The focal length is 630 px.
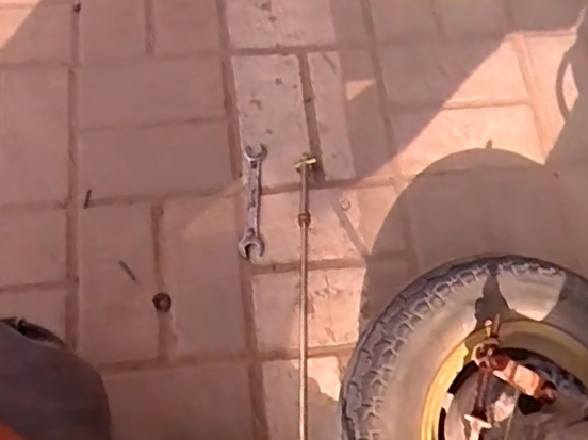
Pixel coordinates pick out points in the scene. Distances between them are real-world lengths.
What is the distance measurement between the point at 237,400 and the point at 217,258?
15.4 centimetres

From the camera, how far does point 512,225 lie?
767 millimetres

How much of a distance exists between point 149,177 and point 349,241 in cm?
24.3

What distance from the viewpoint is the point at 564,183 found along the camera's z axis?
30.64 inches

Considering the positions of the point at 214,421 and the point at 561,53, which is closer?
the point at 214,421

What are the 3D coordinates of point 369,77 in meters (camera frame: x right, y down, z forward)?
(0.092, -0.177, 0.776)

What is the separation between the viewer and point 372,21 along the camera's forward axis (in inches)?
30.99

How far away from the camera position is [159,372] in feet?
2.190

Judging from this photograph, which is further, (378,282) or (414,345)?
(378,282)

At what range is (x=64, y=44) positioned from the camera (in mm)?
729

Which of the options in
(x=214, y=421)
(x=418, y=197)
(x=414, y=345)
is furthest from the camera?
(x=418, y=197)

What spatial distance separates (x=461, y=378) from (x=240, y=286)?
24.9 cm

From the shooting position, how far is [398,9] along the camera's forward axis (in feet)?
2.632

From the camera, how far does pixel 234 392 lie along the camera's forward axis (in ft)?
2.204

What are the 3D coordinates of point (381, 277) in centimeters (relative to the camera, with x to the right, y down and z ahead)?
(9.9, 6.5, 71.9)

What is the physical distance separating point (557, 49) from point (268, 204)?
16.75 inches

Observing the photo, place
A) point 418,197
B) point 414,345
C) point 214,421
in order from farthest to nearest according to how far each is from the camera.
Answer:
point 418,197 > point 214,421 > point 414,345

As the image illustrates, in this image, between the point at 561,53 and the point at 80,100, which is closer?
the point at 80,100

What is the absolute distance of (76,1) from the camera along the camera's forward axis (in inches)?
28.70

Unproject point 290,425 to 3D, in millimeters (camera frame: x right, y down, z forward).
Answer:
(-5, 215, 663)

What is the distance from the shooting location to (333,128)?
0.759 metres

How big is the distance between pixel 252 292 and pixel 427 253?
8.21 inches

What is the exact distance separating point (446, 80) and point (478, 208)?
16.3 centimetres
